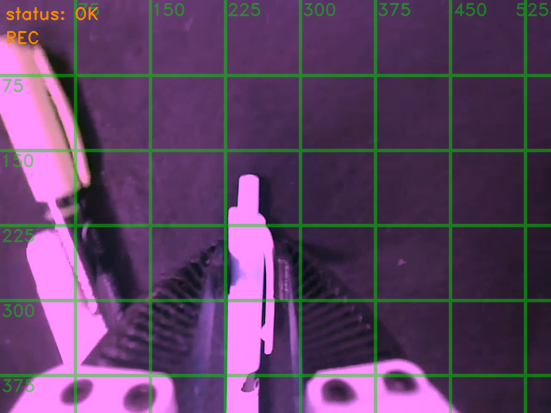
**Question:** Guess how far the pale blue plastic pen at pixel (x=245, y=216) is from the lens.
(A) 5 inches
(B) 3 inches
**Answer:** (A)

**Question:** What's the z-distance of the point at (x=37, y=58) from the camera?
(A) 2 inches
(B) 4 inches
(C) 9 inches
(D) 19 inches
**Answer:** (B)

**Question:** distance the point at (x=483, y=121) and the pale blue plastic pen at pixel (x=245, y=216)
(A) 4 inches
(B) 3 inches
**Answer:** (B)

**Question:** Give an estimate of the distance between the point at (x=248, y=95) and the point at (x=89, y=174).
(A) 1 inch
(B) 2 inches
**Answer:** (B)

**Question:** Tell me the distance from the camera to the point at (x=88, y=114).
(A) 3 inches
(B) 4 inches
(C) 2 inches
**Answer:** (B)

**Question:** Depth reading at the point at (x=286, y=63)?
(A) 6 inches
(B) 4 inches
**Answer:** (B)

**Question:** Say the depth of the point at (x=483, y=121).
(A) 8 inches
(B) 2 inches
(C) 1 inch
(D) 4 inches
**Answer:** (D)

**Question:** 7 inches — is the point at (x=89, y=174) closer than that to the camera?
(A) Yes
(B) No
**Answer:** (A)

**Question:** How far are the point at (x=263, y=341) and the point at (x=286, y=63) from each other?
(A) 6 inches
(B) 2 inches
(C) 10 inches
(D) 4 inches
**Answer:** (D)

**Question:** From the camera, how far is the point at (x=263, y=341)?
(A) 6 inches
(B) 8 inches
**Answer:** (A)

